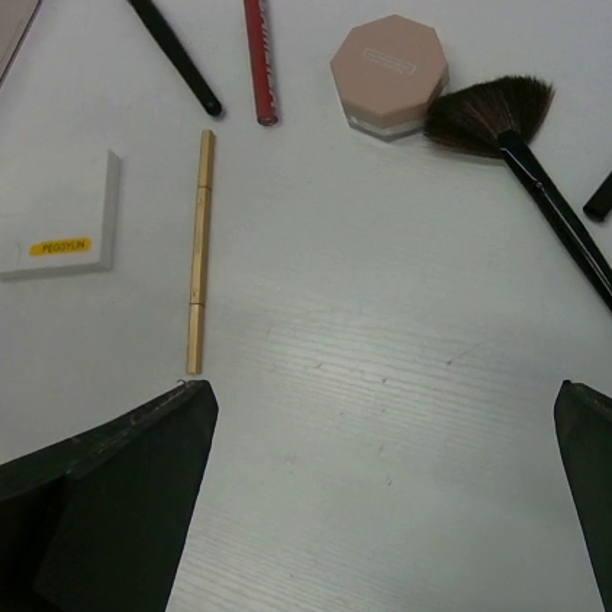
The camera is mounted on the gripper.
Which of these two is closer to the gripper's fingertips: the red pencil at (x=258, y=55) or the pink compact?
the pink compact

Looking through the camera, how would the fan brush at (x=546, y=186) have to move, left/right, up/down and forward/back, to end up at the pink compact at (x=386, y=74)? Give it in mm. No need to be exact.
85 mm left; 65 mm up; 11 mm forward

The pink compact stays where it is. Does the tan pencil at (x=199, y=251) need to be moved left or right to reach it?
right

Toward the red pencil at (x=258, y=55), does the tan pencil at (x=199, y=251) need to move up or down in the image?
up

